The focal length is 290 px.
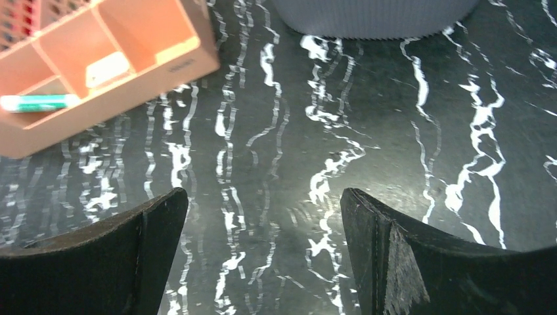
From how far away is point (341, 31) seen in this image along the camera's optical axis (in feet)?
0.90

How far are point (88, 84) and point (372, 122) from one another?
0.32 meters

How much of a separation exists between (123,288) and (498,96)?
11.12 inches

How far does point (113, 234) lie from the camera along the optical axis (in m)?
0.08

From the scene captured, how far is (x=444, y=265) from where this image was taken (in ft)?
0.20

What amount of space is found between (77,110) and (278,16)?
259 millimetres

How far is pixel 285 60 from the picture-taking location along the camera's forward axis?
0.30 meters

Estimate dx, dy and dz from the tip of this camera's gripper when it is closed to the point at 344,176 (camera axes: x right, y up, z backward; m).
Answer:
(0.066, 0.003, -0.101)

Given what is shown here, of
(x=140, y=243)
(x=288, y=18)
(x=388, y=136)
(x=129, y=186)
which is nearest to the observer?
(x=140, y=243)

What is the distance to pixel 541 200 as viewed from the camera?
7.97 inches

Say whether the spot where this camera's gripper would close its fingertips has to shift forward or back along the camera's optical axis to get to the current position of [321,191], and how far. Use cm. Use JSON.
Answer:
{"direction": "forward", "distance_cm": 10.4}

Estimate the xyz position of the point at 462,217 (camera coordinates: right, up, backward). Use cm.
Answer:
(13.9, -4.4, -21.5)

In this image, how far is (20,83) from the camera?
1.131ft

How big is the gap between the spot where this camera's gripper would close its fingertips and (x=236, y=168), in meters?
0.14

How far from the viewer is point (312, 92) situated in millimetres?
282

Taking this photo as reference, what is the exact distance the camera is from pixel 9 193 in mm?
383

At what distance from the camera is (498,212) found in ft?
0.68

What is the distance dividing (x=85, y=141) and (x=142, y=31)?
0.16m

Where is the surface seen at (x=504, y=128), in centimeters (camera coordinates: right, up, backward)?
(17.7, 2.5, -22.2)

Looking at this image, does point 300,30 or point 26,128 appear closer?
point 300,30

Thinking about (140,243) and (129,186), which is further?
(129,186)

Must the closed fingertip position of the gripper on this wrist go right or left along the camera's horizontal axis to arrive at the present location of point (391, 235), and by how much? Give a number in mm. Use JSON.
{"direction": "right", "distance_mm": 43}

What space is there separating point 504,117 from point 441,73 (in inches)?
2.40

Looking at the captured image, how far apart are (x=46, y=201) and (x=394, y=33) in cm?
44.7

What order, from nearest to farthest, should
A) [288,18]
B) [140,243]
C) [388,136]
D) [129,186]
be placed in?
[140,243]
[388,136]
[288,18]
[129,186]

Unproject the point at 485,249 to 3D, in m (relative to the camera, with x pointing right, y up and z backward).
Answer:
(0.051, -0.022, -0.069)

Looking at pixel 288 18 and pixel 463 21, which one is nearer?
pixel 463 21
